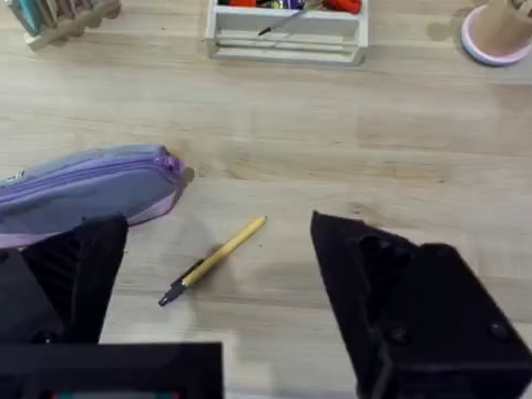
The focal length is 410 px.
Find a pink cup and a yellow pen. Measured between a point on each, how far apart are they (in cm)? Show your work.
Pink cup: pixel (500, 28), depth ≈ 44.2 cm
Yellow pen: pixel (212, 261), depth ≈ 43.4 cm
Difference across the image ≈ 40.4 cm
Depth difference = 44.2 - 43.4 = 0.8 cm
Distance = sqrt(difference across the image^2 + depth difference^2) = sqrt(40.4^2 + 0.8^2) = 40.4 cm
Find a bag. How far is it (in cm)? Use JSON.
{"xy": [73, 188], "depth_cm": 37.1}
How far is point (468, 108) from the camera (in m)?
0.47
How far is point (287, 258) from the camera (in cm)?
44.0
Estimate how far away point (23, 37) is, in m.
0.52
